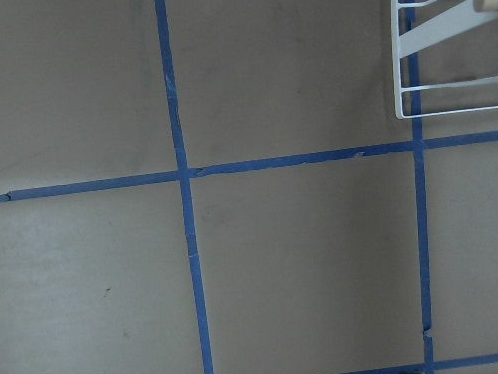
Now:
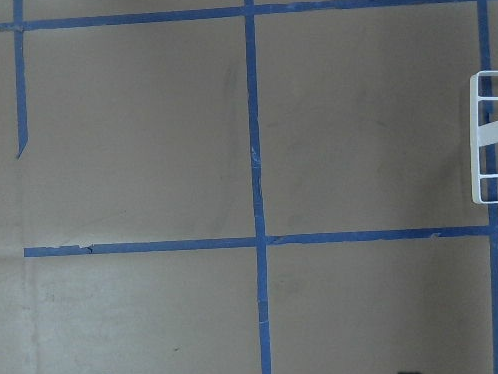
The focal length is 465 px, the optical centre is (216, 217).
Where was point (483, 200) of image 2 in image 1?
[405, 115]
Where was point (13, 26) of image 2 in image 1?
out of view
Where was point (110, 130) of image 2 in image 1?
[13, 67]
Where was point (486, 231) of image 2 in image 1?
[410, 146]
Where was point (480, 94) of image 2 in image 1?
[401, 1]
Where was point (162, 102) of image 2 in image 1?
[65, 32]
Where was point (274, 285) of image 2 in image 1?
[201, 218]
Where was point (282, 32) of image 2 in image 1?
out of view
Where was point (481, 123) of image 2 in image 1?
[402, 32]
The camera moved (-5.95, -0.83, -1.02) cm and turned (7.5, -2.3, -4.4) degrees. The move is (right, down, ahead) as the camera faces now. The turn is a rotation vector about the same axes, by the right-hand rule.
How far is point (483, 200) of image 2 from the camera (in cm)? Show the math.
Match in image 1: (405, 115)
Lens distortion: small
Without the rotation = (405, 115) rotated by (-7.5, 2.3, 4.4) degrees = (428, 191)
Disparity in x = 428 - 483 = -55 px
Pixels from centre = 428 - 216 = 212 px
Depth = (focal length * move right - pixels from centre * move ahead) / disparity = (465 * (-5.95) - 212 * (-1.02)) / (-55) = (-2766.75 - (-216.24)) / (-55) = -2550.51 / (-55) = 46.4 cm
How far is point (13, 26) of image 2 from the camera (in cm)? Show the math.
Match in image 1: out of view, so can't triangulate
Depth by eye ~ 48.7 cm
